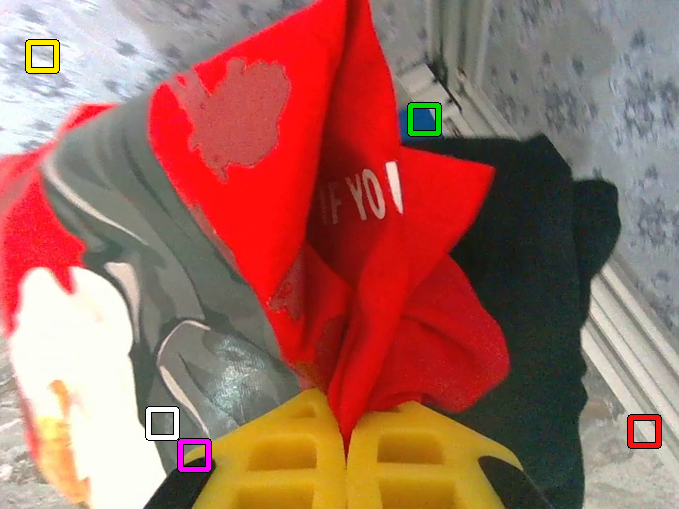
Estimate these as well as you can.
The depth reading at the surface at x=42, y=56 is 10.8 inches.
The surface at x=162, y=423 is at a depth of 4.2 inches.
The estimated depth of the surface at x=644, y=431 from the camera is 11.0 inches.
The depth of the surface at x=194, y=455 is 2.6 inches.
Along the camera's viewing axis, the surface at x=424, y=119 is 12.5 inches out.
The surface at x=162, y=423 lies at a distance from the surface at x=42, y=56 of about 11.3 inches.
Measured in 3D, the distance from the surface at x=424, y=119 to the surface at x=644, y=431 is 10.5 inches.
